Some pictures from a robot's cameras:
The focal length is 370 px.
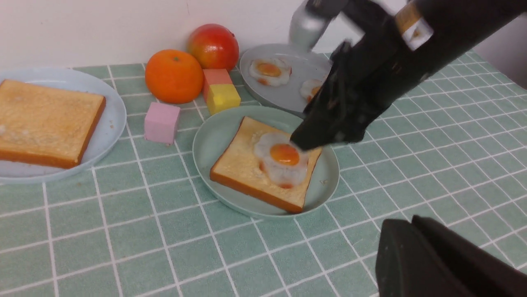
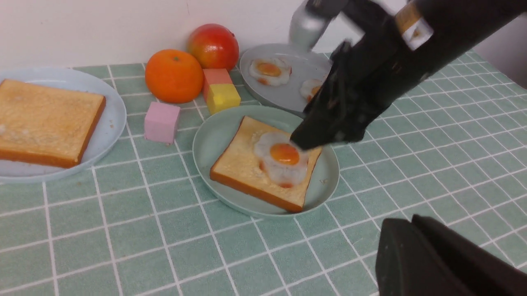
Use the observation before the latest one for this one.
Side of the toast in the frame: left.
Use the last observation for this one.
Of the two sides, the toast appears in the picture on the left.
